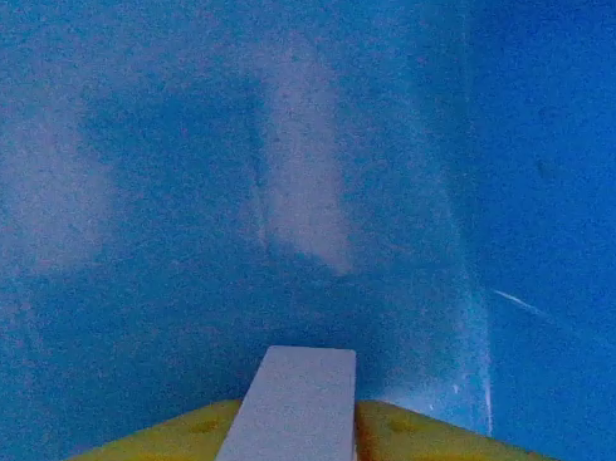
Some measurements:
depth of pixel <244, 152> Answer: From the viewpoint of this photo, pixel <244, 152> is 0.086 meters away.
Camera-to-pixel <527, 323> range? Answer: Looking through the camera, pixel <527, 323> is about 0.090 meters away.
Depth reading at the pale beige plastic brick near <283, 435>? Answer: Relative to the camera, the pale beige plastic brick near <283, 435> sits at a depth of 0.068 meters.
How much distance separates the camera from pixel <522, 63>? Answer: The distance from the camera to pixel <522, 63> is 0.080 meters.
